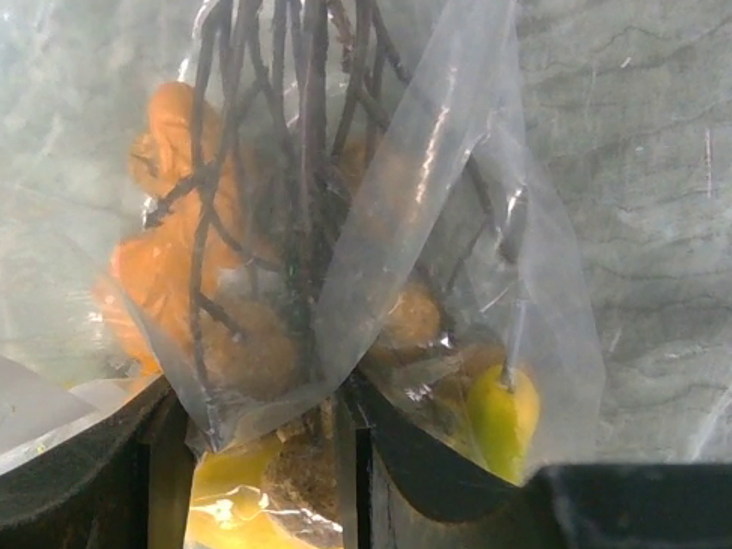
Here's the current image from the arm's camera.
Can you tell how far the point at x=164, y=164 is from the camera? 0.153 m
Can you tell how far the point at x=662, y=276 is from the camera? 0.143 m
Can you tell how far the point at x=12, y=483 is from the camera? 0.078 m
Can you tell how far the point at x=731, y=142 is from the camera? 0.128 m
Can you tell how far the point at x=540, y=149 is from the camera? 0.138 m
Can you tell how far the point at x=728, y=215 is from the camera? 0.134 m
